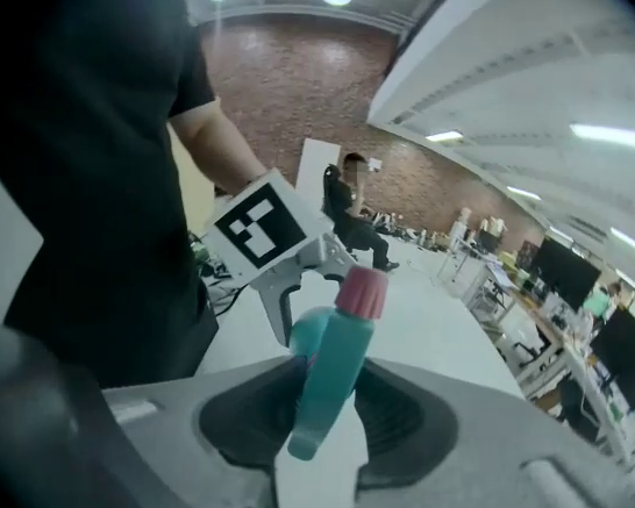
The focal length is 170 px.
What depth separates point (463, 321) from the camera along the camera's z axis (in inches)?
18.30

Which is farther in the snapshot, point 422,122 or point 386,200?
point 386,200

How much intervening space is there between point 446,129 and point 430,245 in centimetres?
276.6

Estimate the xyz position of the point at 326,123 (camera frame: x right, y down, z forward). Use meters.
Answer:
(0.161, -3.183, 3.802)

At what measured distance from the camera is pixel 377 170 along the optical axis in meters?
4.157

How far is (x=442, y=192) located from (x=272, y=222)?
222.44 inches

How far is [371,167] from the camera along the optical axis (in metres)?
4.149

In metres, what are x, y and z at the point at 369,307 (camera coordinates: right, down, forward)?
(0.021, 0.022, 0.068)

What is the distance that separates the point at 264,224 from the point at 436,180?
18.126 feet

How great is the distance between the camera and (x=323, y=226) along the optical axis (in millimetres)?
139

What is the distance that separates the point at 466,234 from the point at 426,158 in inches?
118.91

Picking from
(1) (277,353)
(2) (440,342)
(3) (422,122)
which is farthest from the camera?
(3) (422,122)

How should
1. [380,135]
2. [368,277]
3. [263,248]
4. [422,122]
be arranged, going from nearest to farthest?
[368,277] → [263,248] → [422,122] → [380,135]

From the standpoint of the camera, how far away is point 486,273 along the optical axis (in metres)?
1.178

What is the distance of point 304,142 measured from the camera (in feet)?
13.181

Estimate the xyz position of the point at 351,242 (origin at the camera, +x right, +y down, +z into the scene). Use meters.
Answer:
(0.351, -0.122, 1.782)

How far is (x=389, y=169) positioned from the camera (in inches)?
162.18

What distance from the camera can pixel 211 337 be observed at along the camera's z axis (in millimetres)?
300

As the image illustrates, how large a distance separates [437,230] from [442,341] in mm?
5450

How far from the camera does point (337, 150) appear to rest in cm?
397.6

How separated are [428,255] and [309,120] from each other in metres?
4.221

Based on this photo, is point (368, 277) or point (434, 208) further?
point (434, 208)

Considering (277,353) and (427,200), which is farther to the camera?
(427,200)
